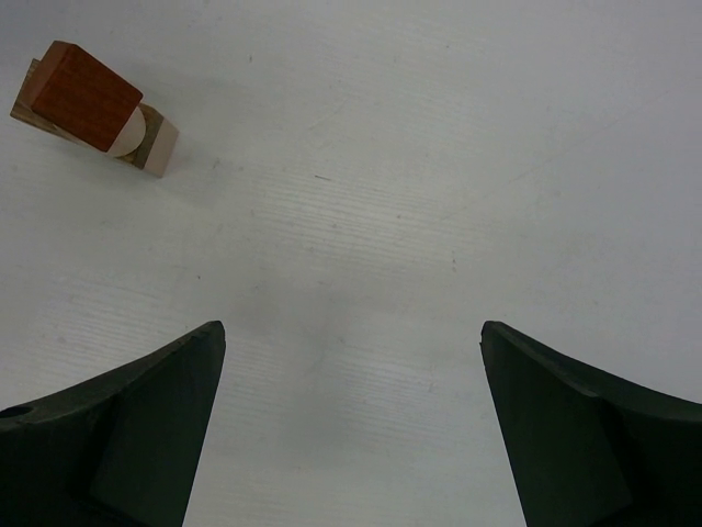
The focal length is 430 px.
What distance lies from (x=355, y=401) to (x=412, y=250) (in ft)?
0.32

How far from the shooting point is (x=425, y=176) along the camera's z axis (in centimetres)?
26.3

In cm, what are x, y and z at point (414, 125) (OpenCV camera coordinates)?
(3.3, -8.8, 26.1)

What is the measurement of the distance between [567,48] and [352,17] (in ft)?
0.45

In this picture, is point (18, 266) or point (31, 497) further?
point (18, 266)

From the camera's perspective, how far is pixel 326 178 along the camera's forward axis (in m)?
0.26

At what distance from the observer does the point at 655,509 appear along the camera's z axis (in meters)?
0.07

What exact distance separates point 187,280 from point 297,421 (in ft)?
0.34

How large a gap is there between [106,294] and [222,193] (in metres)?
0.09

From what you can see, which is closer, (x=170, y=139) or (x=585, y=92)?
(x=170, y=139)

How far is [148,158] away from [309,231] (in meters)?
0.09

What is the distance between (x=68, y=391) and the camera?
0.286 ft

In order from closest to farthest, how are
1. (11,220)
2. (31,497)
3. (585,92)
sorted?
(31,497)
(11,220)
(585,92)

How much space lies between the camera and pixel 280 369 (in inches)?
10.02

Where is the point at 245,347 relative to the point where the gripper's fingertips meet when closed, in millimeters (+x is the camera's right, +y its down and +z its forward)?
(-66, 27, 103)

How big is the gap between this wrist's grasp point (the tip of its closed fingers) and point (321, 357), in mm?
115

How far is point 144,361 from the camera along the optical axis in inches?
4.15

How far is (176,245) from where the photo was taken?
0.25 metres

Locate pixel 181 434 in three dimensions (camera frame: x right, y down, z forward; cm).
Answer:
(-4.6, 4.2, 11.1)

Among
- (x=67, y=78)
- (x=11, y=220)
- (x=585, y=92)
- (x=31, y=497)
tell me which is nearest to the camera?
(x=31, y=497)

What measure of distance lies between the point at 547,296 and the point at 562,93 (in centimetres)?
12.9

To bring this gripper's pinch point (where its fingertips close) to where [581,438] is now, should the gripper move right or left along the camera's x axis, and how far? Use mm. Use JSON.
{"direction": "right", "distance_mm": 45}

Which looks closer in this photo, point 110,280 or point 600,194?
point 110,280

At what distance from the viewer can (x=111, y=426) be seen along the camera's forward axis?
79 mm

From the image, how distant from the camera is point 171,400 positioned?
105mm

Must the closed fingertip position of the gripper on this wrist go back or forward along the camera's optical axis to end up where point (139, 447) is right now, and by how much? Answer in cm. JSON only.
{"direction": "back", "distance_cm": 6.0}

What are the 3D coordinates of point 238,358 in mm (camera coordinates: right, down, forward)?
(-71, 51, 252)
